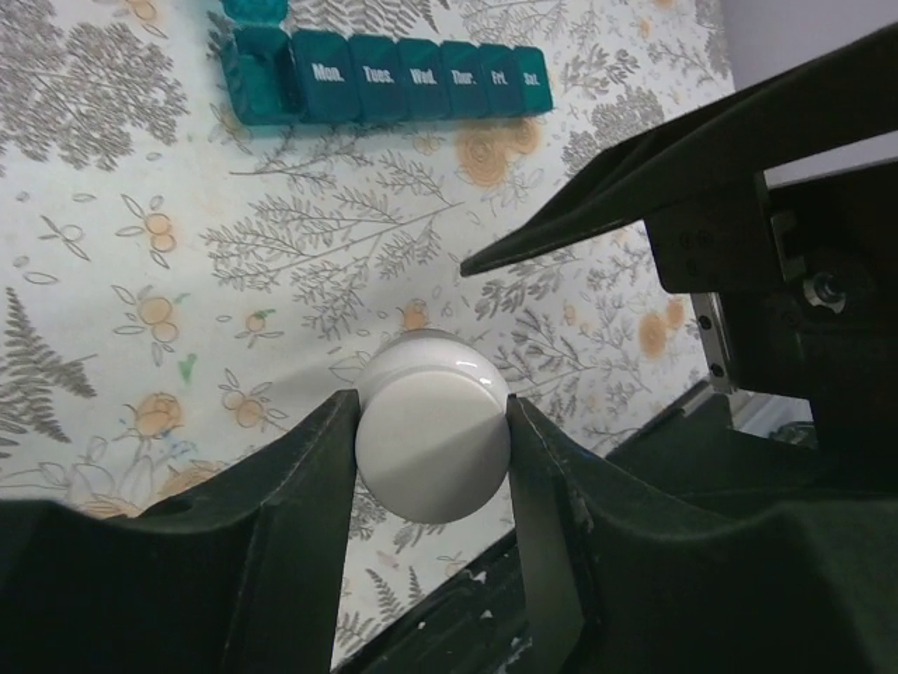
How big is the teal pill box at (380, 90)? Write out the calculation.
Physical span ~ 4.2 cm
Endpoints: (372, 35), (385, 122)
Span in the image = sqrt((385 - 372)**2 + (122 - 35)**2) = 88 px
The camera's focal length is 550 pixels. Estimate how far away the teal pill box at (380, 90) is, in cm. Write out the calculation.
Distance from the camera = focal length * physical span / span in the image = 550 * 4.2 / 88 = 26.2 cm
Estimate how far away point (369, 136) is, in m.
0.294
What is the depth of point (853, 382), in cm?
16.1
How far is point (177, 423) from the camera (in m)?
0.235
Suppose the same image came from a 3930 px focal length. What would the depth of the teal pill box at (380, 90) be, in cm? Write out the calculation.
Distance from the camera = focal length * physical span / span in the image = 3930 * 4.2 / 88 = 187.6 cm
